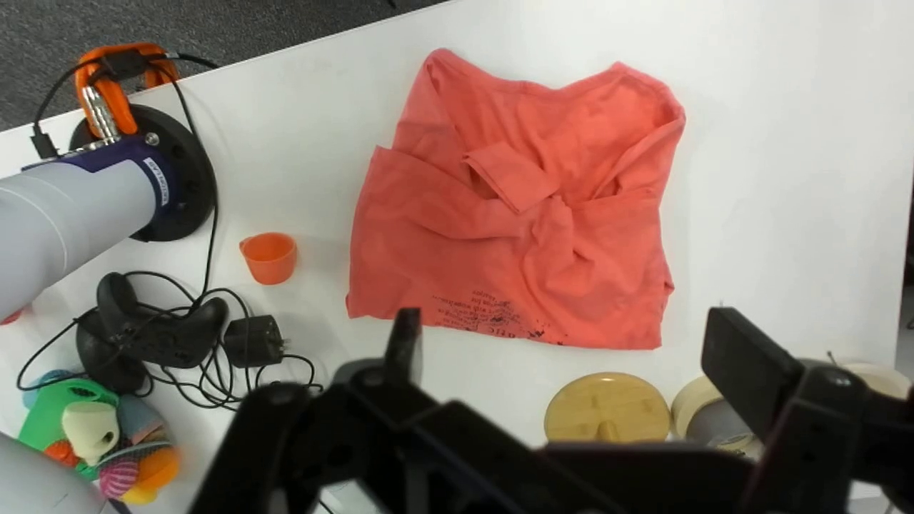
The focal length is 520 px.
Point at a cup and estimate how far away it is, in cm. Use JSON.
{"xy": [270, 258], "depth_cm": 61.8}
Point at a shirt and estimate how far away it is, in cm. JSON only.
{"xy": [486, 243], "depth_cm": 59.8}
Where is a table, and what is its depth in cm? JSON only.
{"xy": [785, 215], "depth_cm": 57.9}
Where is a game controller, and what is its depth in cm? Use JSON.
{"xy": [171, 343], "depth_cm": 64.7}
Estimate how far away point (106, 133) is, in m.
0.54
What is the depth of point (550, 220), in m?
0.57
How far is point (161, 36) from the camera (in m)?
1.25
